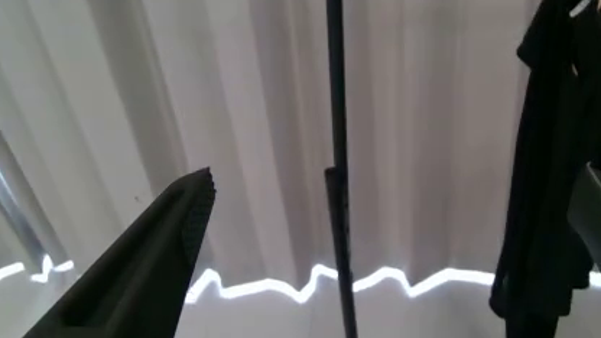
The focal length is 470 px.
More than 200 cm between the camera and pixel (253, 80)? -> no
More than 200 cm between the camera and pixel (70, 5)? -> no
More than 300 cm between the camera and pixel (42, 275)? -> no
More than 60 cm between the camera and pixel (152, 114)? -> yes
More than 130 cm between the camera and pixel (562, 45)? -> no
More than 300 cm between the camera and pixel (171, 33)? -> no
Pixel (460, 215) is how far from the camera? -> The camera is 133.6 cm from pixel (460, 215).
What distance separates pixel (562, 45) from pixel (253, 80)? -> Around 75.6 cm.
